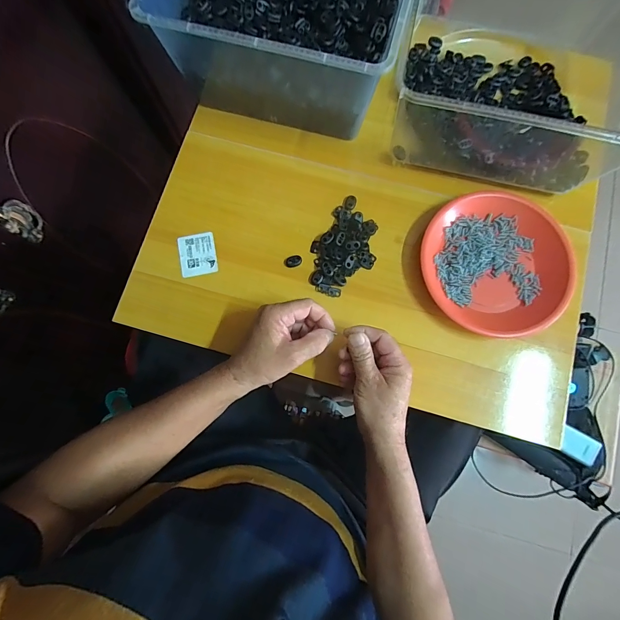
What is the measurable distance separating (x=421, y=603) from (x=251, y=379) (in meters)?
0.265

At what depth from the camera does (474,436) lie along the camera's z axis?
0.453 m

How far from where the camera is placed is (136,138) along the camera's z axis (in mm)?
618

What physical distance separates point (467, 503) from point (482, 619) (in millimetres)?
259

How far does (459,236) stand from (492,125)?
0.170 meters

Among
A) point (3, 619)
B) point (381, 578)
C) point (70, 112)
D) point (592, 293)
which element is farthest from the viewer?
point (592, 293)

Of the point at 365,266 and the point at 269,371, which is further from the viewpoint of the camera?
the point at 365,266

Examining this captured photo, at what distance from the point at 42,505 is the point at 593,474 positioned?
33.45 inches

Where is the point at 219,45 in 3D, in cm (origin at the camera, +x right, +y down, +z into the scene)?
(-11.6, -34.0, 43.3)

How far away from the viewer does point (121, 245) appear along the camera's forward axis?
0.667 meters

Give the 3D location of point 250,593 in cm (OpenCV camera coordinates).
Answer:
(-4.0, 19.4, 22.9)

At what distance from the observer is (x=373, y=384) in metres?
0.358

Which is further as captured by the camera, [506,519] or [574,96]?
[506,519]

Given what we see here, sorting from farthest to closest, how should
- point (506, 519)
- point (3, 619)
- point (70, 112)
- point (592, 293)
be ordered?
point (592, 293) > point (506, 519) > point (70, 112) > point (3, 619)

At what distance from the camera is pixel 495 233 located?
46.2 centimetres

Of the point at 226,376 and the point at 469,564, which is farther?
the point at 469,564

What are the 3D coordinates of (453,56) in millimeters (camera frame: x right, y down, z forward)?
(221, -389, 517)

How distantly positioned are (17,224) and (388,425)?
20.96 inches

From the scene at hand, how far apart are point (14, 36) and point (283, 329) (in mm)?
457

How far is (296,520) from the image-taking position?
0.323 meters

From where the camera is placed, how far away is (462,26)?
20.58 inches

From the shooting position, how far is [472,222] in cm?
46.6

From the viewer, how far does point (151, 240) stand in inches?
18.34
